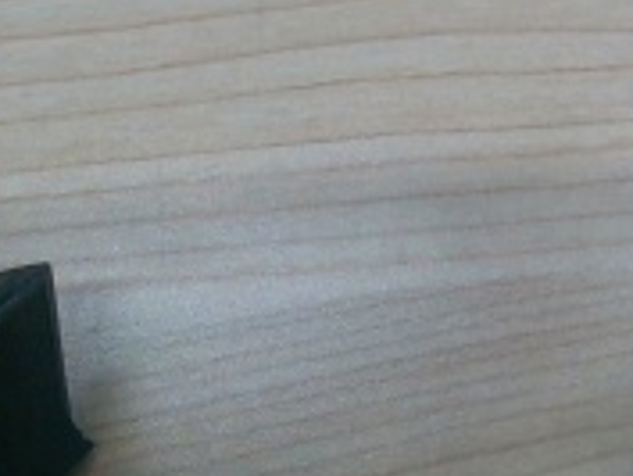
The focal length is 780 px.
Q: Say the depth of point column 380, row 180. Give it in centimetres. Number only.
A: 11.4
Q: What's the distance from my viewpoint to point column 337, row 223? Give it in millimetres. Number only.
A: 112
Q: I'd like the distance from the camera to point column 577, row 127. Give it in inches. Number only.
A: 4.6
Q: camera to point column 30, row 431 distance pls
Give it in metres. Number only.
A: 0.079
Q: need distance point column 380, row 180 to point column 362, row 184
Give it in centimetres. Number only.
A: 0.3
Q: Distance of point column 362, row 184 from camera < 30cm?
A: yes
